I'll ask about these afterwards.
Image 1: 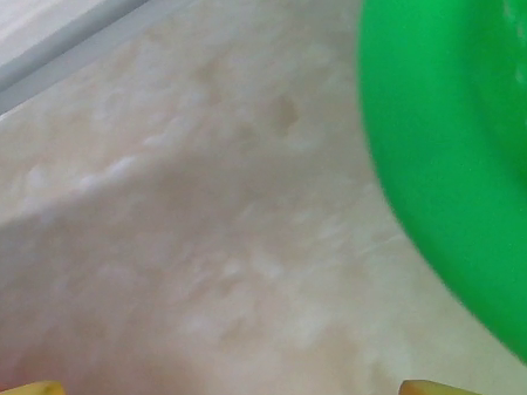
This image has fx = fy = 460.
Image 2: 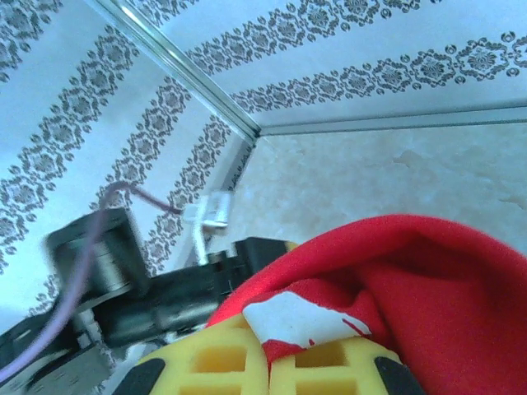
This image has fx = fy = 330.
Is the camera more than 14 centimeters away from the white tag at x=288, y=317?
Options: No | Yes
No
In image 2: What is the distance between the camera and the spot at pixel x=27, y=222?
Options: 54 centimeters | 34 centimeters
54 centimeters
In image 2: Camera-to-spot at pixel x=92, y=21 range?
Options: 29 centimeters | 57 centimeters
57 centimeters
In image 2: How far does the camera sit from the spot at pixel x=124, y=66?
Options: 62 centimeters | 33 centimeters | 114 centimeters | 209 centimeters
62 centimeters
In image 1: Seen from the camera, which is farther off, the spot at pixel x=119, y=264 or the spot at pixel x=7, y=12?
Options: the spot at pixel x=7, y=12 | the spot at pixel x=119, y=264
the spot at pixel x=7, y=12
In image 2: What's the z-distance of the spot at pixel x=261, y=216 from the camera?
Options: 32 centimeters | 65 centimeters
65 centimeters
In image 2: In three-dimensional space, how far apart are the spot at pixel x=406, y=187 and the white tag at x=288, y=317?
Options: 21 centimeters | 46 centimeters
46 centimeters
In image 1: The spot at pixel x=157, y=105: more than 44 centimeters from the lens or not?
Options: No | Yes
No
